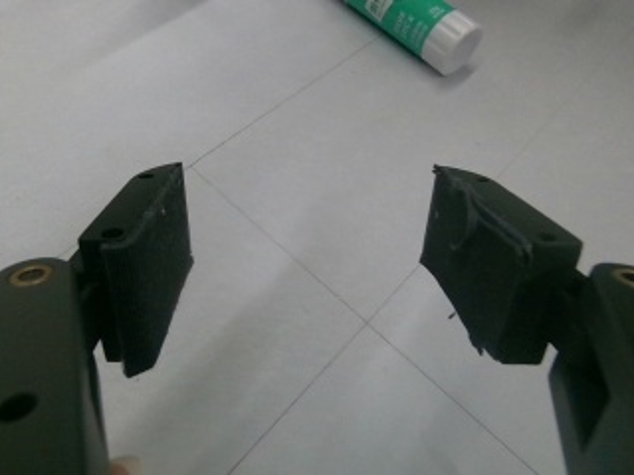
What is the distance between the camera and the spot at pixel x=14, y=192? ~15.5 centimeters.
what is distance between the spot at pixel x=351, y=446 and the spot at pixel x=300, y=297 ~4.9 centimeters.
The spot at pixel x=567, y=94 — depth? ~22.0 centimeters.
